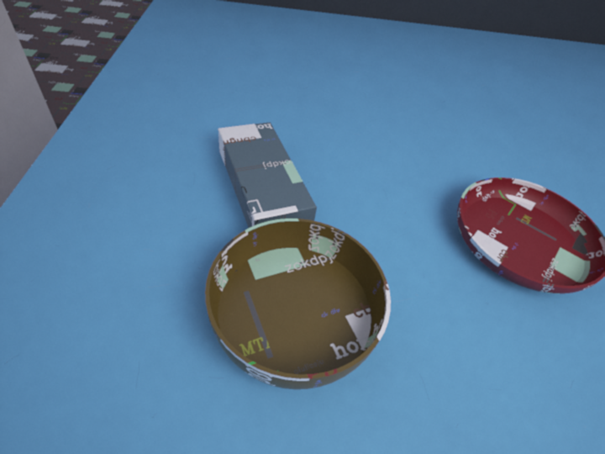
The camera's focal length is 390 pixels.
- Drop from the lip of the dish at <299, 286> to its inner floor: 2.7 cm
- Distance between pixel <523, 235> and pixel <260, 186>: 23.3 cm
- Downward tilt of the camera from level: 48 degrees
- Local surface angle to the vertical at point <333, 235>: 3 degrees
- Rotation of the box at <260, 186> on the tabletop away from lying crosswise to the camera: 69 degrees
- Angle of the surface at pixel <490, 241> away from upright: 90 degrees
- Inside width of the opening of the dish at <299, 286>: 11.3 cm
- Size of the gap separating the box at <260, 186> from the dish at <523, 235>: 12.1 cm
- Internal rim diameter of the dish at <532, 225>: 11.8 cm
